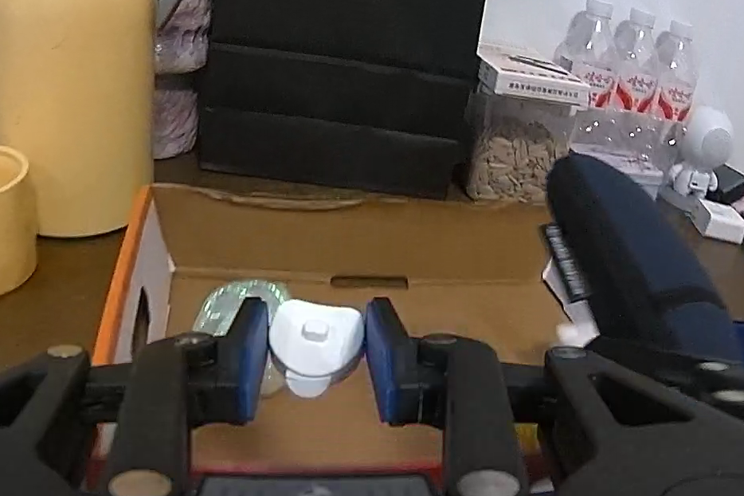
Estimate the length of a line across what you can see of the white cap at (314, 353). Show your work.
Physical size: about 2.3 cm
Opposite edges: (307, 398), (322, 304)
Size in the image = sqrt((322 - 307)^2 + (398 - 304)^2) = 95 px
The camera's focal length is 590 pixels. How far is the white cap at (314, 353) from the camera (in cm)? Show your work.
Distance from the camera = focal length * physical size / size in the image = 590 * 2.3 / 95 = 14.3 cm
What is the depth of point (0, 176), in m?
0.388
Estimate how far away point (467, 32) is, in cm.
53.0
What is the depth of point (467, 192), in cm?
60.6
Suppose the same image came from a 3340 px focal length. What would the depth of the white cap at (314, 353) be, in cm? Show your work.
Distance from the camera = focal length * physical size / size in the image = 3340 * 2.3 / 95 = 80.9 cm
